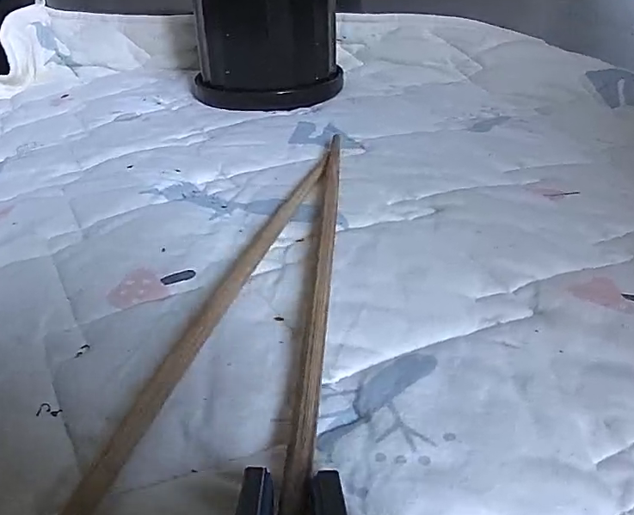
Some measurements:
Q1. Depth estimate for the spot at pixel (x=452, y=367), please. [inches] No need to be exact. Don't use digits.
A1. Six inches

Q2. Give me the depth of the spot at pixel (x=194, y=234). [inches] No need to be exact. Don't use digits.
A2. Nine inches

Q3. distance camera the spot at pixel (x=63, y=220)
[inches] No need to be exact. Don't use digits.
A3. Nine inches

Q4. The spot at pixel (x=583, y=144) is how far from the camera, in inches? No need to be exact. Don't use digits.
A4. Twelve inches

Q5. Less than 10 inches between the lens and the spot at pixel (x=64, y=281)?
A5. Yes

Q6. Camera distance of the spot at pixel (x=397, y=178), in inches? No need to be exact. Don't use digits.
A6. Ten inches

Q7. Please tell me the depth of the spot at pixel (x=104, y=486) as seen from the camera. [inches] No need to be exact. Don't use digits.
A7. Five inches

